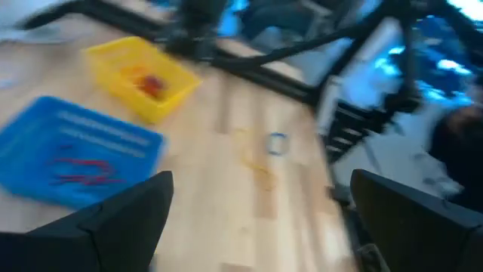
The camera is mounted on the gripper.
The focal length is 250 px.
Q1. Using the camera on my hand, how far up or down is the yellow bin at (118, 59) from where I point?
A1. up 4.0 centimetres

Q2. Should the TCP slide left or right to align with the yellow bin at (118, 59)?
A2. left

Q3. What is the depth gap between the gripper fingertips and the blue bin at (57, 131), along the approach direction only?
A3. 20.2 centimetres

Q4. Tool tip moves 55 centimetres along its heading. Still short of the yellow bin at (118, 59) afterwards? Answer yes or no.
A4. no

